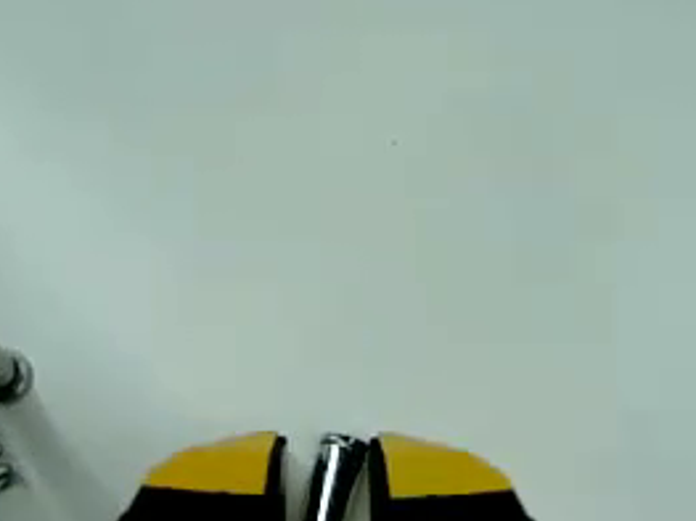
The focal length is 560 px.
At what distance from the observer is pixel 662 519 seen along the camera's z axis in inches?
4.76

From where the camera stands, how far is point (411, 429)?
137mm

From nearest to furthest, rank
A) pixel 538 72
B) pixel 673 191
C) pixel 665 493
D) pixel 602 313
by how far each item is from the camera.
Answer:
1. pixel 665 493
2. pixel 602 313
3. pixel 673 191
4. pixel 538 72

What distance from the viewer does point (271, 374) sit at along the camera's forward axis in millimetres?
145

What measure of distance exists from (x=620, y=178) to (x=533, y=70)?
6.5cm

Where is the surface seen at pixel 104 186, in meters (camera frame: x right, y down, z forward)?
(-0.084, -0.024, 0.178)

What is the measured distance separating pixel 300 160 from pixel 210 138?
3.4 cm

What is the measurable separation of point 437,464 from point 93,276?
11.6 centimetres

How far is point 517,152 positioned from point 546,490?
0.387ft

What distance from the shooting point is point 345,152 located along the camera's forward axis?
0.19 m

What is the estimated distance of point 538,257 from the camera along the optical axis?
167 mm

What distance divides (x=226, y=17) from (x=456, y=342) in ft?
0.59

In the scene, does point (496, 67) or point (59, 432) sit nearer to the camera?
point (59, 432)

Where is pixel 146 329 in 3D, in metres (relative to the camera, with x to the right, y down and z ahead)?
(-0.056, 0.021, 0.150)

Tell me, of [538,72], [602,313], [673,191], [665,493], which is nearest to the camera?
[665,493]

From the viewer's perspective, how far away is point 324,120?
0.20 m

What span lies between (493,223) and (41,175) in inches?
6.24

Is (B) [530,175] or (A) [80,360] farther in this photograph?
(B) [530,175]

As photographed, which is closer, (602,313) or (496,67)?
(602,313)

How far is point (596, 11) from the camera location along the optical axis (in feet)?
0.83

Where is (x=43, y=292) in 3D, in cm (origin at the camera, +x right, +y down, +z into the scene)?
(-9.3, 1.2, 15.3)

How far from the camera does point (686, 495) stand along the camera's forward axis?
12.4cm

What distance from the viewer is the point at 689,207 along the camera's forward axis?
18.0 centimetres
